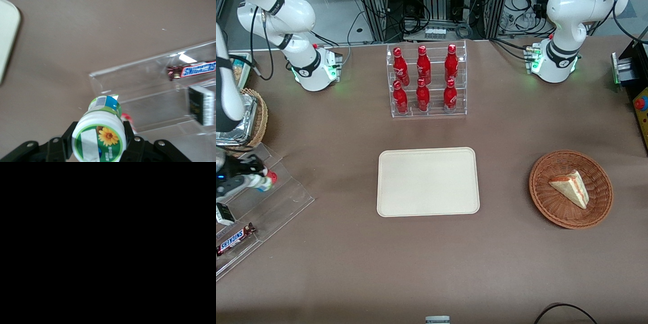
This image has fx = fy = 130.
What's the depth to the green gum located at x=99, y=133 (centimetres)? Roughly is fine.

12

Tell me the distance from the viewpoint to the spot at x=71, y=23. Answer in centimetres. Roughly is fine.

37

Looking at this photo, what's the depth of the spot at x=171, y=67 (centimetres)? Roughly is fine.

35

Tell me: the spot at x=81, y=127 or the spot at x=200, y=48, which is nearer the camera?

spot at x=81, y=127

Give me the range from the camera to the spot at x=191, y=133. Answer in centimetres. Roughly is fine.

36

Find the distance between the spot at x=18, y=56 and the camera. Answer in centimetres. Roughly is fine.

40

how far away is the spot at x=83, y=84 from the camera in this shot
Answer in centimetres. Roughly is fine.

41

